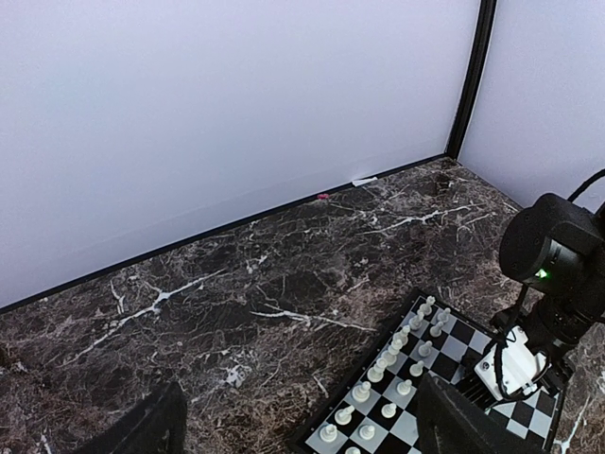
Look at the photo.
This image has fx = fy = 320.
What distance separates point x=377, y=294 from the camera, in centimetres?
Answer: About 45.4 centimetres from the camera.
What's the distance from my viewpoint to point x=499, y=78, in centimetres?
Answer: Close to 63.9 centimetres.
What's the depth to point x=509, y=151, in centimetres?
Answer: Roughly 69.0 centimetres from the viewpoint.
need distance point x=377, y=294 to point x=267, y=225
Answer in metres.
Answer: My estimate is 0.221 metres.
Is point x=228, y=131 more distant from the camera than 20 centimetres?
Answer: Yes
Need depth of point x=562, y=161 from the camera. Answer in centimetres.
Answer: Looks like 56.4 centimetres.
